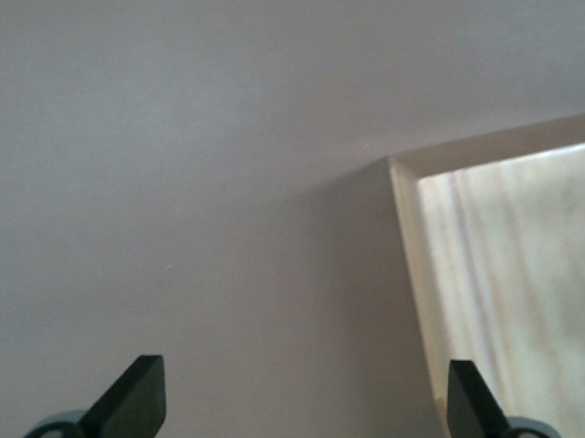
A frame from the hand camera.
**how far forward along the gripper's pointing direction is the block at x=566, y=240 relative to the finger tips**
The remaining forward travel before the fingers are even with the block at x=566, y=240 is 25.0 cm.

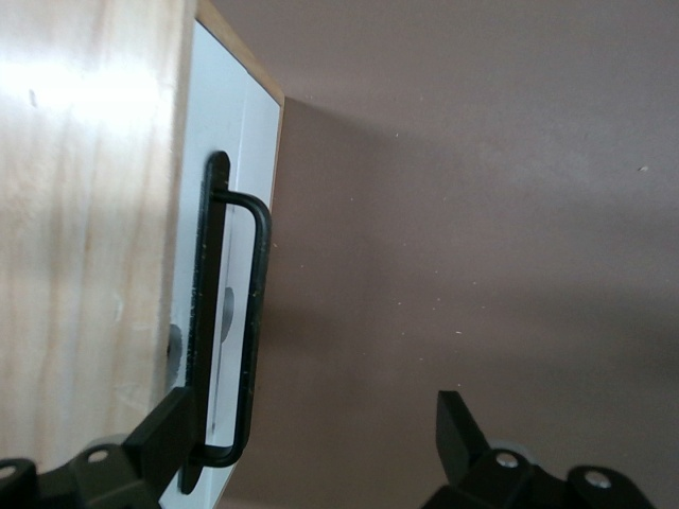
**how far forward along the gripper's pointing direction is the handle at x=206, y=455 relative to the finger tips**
The remaining forward travel before the fingers are even with the handle at x=206, y=455 is 5.7 cm.

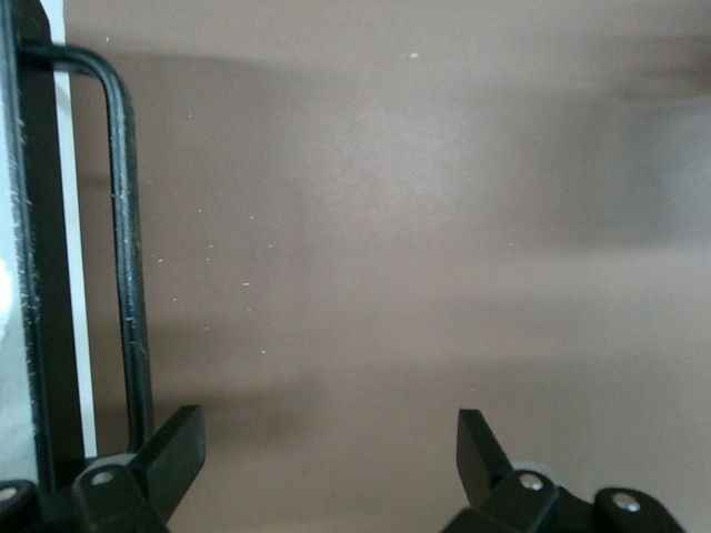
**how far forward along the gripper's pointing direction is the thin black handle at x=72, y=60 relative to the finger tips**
The remaining forward travel before the fingers are even with the thin black handle at x=72, y=60 is 3.5 cm.

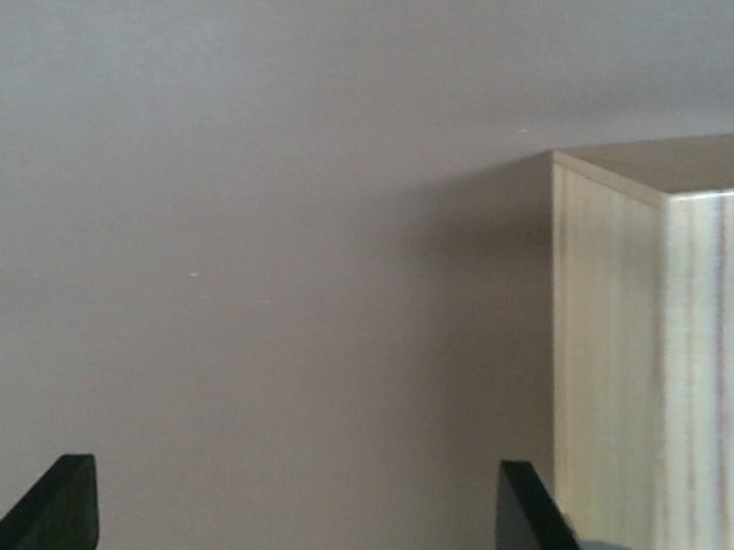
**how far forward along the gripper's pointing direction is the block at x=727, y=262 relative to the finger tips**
The remaining forward travel before the fingers are even with the block at x=727, y=262 is 21.0 cm.

